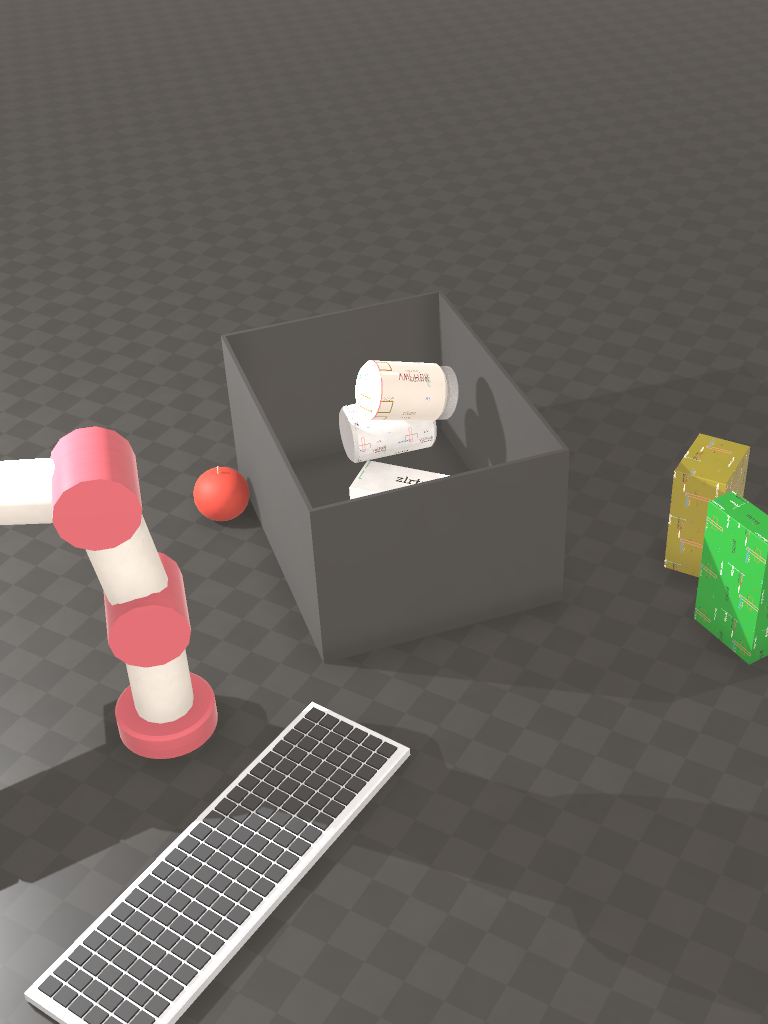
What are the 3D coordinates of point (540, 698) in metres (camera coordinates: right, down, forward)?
(0.173, 0.207, 1.527)

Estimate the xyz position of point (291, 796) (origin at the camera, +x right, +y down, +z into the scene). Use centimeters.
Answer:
(-9.5, 29.1, 140.8)

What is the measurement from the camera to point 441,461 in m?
1.89

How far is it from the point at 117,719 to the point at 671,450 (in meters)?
0.85

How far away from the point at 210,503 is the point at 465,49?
6.008 feet

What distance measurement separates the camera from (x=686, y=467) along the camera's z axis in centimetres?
161.1

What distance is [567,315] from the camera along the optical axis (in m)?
2.20

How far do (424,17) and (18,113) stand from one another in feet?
3.41

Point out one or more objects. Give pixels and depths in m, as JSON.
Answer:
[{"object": "jar", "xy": [406, 391], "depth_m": 1.663}, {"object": "can", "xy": [381, 435], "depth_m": 1.731}]

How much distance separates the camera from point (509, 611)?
1.64m

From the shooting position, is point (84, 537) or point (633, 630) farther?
point (633, 630)

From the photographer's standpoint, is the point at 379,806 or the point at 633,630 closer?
the point at 379,806

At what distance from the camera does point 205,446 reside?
6.391ft

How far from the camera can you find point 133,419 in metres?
2.01

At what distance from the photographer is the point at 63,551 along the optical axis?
1.77 m

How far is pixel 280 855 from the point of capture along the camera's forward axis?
4.438ft

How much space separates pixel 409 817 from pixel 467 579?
0.999 ft

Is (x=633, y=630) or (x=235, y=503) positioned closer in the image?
(x=633, y=630)
